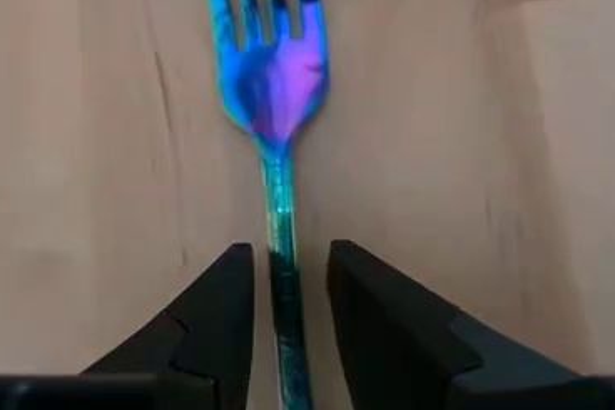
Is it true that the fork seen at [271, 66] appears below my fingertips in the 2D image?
No.

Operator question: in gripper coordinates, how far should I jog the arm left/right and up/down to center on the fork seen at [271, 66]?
Left 6 millimeters; up 37 millimeters.

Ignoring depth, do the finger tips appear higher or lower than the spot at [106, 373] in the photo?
Higher.

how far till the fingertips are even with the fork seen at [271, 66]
12 millimeters.

